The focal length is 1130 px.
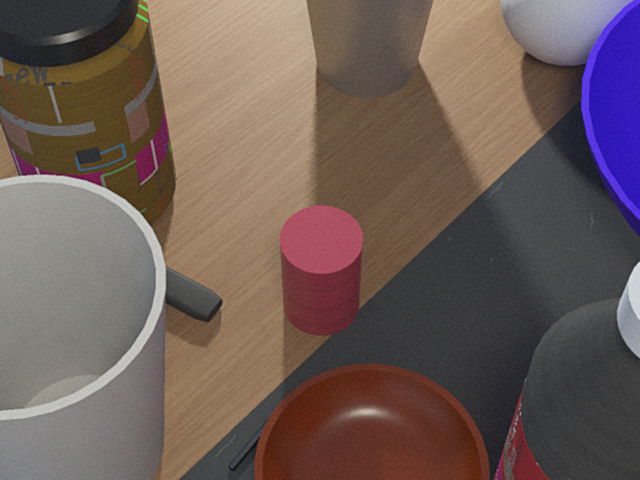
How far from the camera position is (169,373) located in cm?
46.6

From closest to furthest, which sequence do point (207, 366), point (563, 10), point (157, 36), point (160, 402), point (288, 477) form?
point (160, 402) < point (288, 477) < point (207, 366) < point (563, 10) < point (157, 36)

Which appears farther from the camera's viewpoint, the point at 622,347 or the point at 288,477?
the point at 288,477

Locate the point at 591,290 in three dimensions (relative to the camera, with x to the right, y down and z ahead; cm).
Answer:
(11.7, 2.2, 48.8)

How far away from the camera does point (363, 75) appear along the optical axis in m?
0.54

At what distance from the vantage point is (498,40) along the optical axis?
0.58 m

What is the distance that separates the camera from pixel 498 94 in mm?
555

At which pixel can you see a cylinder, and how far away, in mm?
(321, 269), 437 mm

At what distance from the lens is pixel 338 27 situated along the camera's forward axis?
0.51 m

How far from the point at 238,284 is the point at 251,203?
1.74 inches

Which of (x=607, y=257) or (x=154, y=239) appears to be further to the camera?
(x=607, y=257)

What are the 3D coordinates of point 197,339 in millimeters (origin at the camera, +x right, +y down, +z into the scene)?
(-52, 42, 475)

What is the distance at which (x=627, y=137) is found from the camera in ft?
1.67

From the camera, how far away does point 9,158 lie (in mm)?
532

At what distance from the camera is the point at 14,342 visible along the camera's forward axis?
430mm

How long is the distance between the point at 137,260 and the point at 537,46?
0.25 meters

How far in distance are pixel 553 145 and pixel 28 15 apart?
25.3 centimetres

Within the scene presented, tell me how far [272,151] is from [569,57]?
0.485 feet
